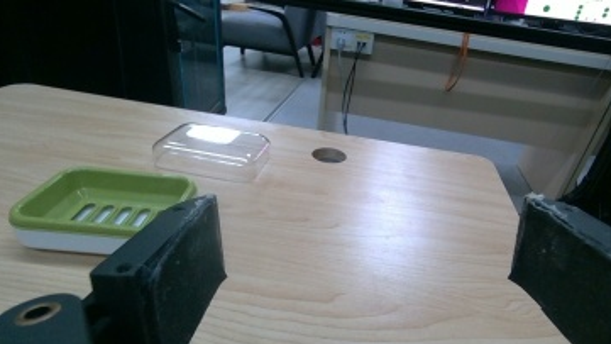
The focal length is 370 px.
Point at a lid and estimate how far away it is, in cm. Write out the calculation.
Pixel: (222, 153)
Edges: (157, 141), (265, 160)
Size in pixels = √((265 - 157)² + (160 - 141)²) = 110 px
True size ≈ 13.0 cm
Depth = focal length × true size / size in pixels = 370 × 13.0 / 110 = 43.7 cm
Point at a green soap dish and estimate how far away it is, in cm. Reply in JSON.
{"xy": [88, 209], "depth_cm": 34.5}
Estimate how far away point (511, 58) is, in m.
1.355
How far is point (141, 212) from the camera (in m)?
0.347
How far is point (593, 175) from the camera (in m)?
1.230
